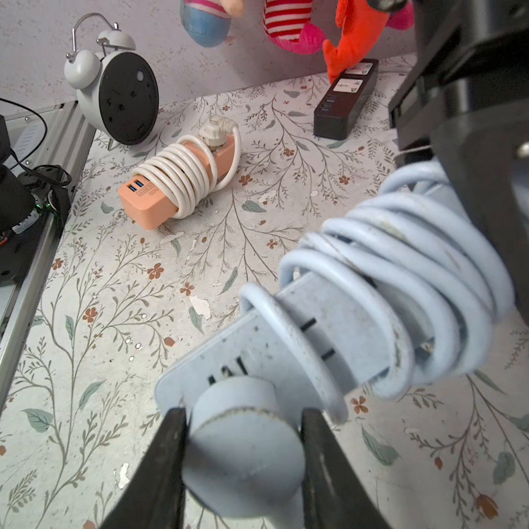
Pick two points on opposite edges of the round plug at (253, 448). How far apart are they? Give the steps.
Real span ≈ 3.2 cm
Edge pixels: (187, 440), (304, 455)
Span in the image = √((304 - 187)² + (455 - 440)²) = 118 px
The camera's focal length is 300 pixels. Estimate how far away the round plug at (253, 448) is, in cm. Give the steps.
Depth = focal length · real span / span in the image = 300 · 3.2 / 118 = 8.1 cm
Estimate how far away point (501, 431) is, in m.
0.210
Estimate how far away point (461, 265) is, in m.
0.103
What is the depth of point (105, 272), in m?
0.342
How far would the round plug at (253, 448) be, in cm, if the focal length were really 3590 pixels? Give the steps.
Depth = focal length · real span / span in the image = 3590 · 3.2 / 118 = 97.4 cm
